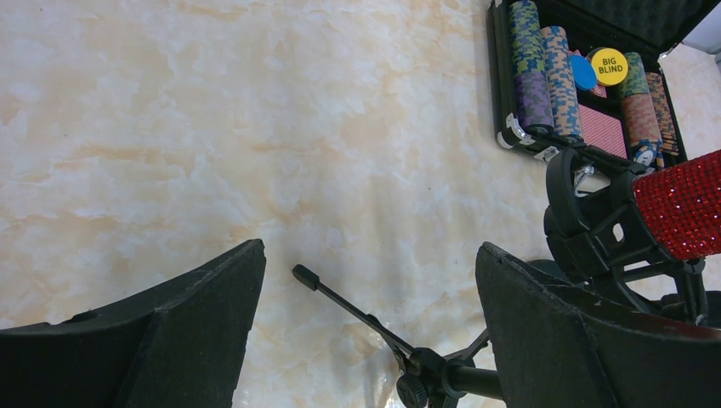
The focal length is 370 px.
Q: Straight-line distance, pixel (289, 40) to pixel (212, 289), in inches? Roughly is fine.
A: about 12 in
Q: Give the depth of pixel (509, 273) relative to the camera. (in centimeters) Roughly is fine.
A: about 11 cm
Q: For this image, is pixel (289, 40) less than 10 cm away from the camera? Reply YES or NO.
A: NO
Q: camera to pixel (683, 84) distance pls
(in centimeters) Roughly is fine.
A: about 63 cm
